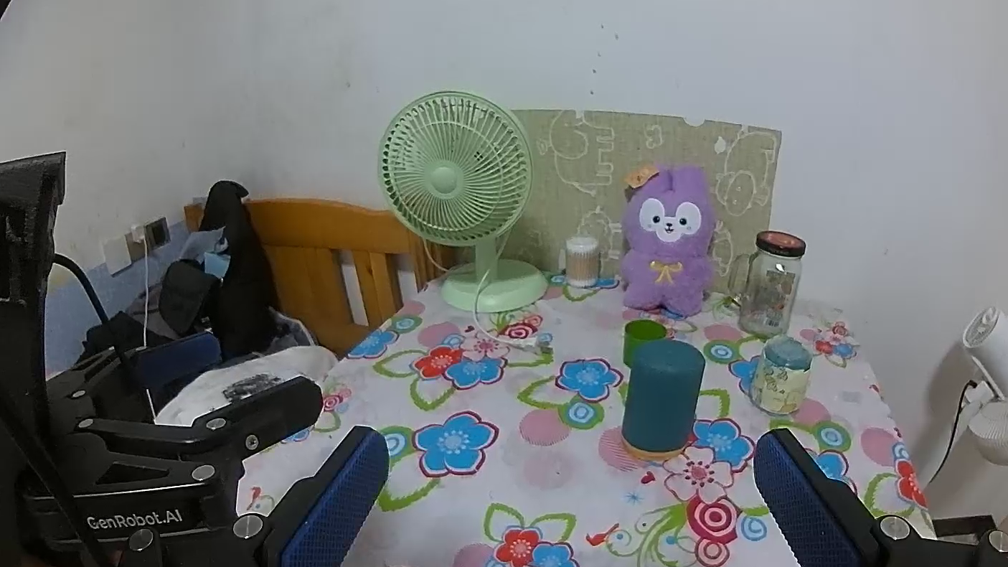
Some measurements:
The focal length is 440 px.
Query: If a ripple spread out evenly in all directions from the camera, which object would it pass second, the purple plush toy at <666, 222> or the teal cylinder at <666, 371>?
(1) the teal cylinder
(2) the purple plush toy
Result: 2
Query: In 'from the camera, the purple plush toy at <666, 222> is on the ___ of the green fan at <455, 163>', which option is correct, left or right?
(1) left
(2) right
Result: 2
Query: After rotating the picture half a turn, is the teal cylinder at <666, 371> on the right or left of the green fan at <455, 163>?
(1) left
(2) right
Result: 1
Query: To push the purple plush toy at <666, 222> off the farther of the photo's left and right edges, which side of it do I poke, left or right?
(1) right
(2) left
Result: 1
Query: After mirroring the image top-to-bottom, is the teal cylinder at <666, 371> on the right or left side?
(1) right
(2) left
Result: 1
Query: Under the convention that brightness falls off with distance from the lens in a depth image, which object shows up more dimly, the green fan at <455, 163> or the teal cylinder at <666, 371>?
(1) the teal cylinder
(2) the green fan
Result: 2
